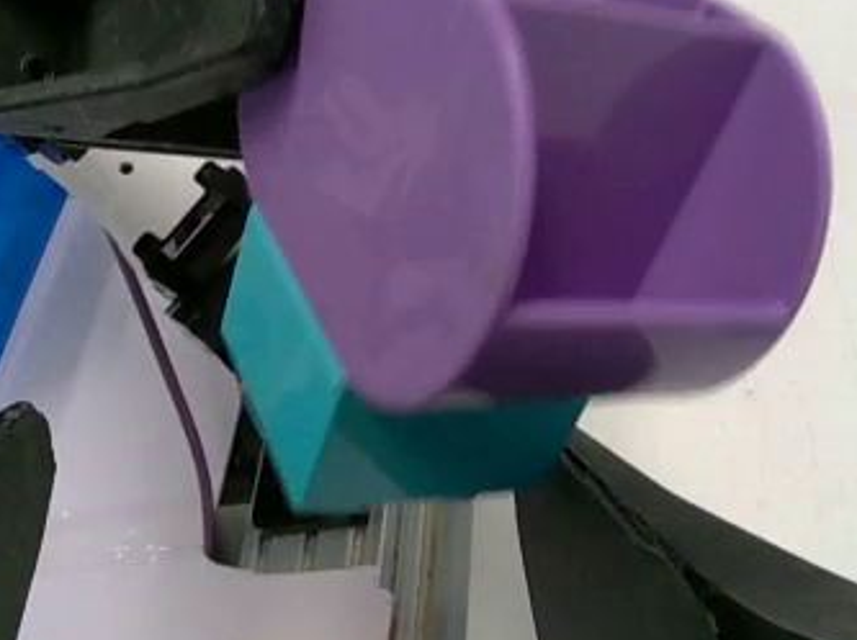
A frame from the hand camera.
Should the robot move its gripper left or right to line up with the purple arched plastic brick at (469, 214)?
Right
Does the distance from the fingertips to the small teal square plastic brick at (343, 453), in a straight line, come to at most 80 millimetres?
Yes
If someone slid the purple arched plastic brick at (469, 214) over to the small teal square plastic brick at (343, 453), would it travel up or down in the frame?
Down
